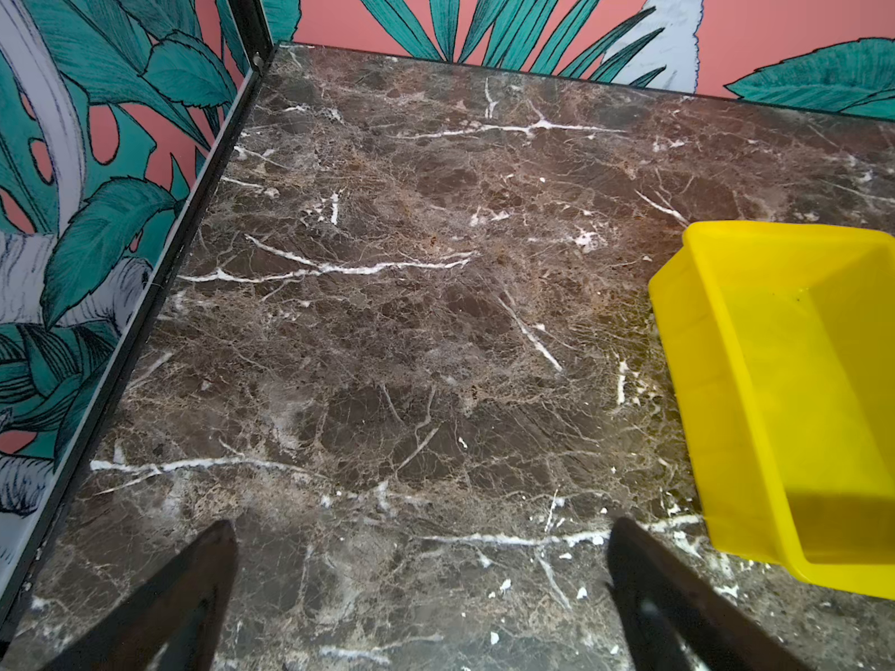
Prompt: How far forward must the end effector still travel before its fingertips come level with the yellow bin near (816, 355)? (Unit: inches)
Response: 9.1

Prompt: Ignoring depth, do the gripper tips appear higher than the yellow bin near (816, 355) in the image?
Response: no

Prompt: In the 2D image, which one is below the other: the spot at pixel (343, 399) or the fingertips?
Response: the fingertips

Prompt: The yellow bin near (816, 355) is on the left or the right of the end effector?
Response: right

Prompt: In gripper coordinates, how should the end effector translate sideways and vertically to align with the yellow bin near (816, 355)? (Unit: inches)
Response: right by 14.2, then down by 3.5

